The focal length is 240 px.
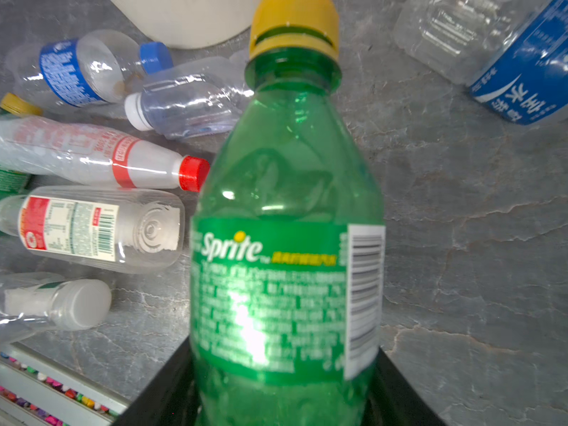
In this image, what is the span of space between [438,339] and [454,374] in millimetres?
24

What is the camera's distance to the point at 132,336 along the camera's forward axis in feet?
0.769

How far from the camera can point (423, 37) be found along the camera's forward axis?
0.175 meters

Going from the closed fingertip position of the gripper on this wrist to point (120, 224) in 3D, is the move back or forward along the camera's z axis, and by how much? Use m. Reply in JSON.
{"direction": "forward", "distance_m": 0.068}

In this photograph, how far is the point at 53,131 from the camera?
208mm

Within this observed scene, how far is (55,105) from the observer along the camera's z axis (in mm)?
241

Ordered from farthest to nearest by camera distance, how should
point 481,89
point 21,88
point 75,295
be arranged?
point 21,88 → point 75,295 → point 481,89

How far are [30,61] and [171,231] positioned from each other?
0.687ft

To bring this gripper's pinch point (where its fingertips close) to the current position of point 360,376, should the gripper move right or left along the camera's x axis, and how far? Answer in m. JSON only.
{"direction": "right", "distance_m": 0.023}

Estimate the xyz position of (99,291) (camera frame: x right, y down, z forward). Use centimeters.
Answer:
(-17.2, 6.9, 22.0)

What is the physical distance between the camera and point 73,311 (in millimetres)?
198

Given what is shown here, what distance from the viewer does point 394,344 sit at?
194 mm

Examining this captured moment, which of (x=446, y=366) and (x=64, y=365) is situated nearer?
(x=446, y=366)

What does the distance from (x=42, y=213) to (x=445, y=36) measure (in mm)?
330

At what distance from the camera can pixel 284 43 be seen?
0.074 m

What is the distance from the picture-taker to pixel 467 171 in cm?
19.7

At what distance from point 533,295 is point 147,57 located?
36.9cm

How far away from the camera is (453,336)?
0.188 meters

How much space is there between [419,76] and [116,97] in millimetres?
297

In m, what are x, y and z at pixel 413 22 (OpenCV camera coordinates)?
(0.094, -0.130, 0.173)

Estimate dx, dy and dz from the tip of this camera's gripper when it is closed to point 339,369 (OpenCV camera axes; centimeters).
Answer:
(1.7, -1.3, -3.8)

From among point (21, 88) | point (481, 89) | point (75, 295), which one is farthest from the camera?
point (21, 88)

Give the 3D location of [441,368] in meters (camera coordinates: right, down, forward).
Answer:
(0.118, 0.109, 0.187)

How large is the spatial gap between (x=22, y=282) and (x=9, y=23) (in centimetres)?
35.9

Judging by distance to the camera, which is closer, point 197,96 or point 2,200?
point 197,96

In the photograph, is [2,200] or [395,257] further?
[2,200]

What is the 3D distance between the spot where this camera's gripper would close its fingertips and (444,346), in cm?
16.3
